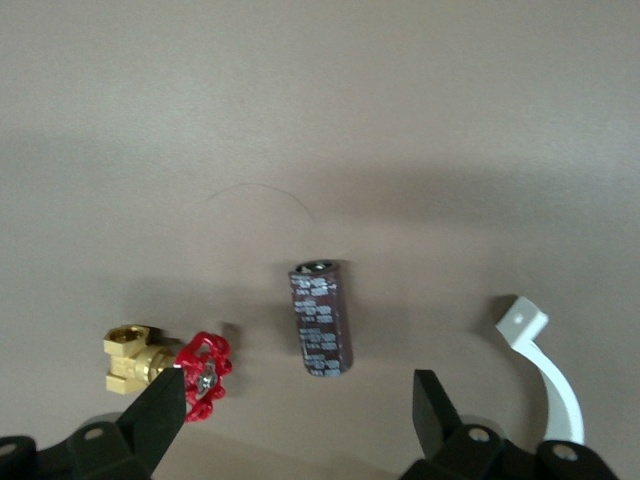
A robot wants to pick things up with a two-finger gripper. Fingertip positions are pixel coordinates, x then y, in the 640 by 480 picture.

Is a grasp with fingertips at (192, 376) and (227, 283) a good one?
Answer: No

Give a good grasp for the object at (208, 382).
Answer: [[203, 316], [220, 403]]

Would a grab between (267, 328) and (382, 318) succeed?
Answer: Yes

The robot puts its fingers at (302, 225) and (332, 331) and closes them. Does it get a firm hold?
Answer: No

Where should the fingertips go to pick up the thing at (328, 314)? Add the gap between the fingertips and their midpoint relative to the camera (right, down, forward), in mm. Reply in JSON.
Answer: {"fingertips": [[280, 317], [365, 306]], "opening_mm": 51, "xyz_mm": [0, 40, 232]}

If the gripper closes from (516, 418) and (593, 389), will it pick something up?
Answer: Yes

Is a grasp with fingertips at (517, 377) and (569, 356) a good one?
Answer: Yes

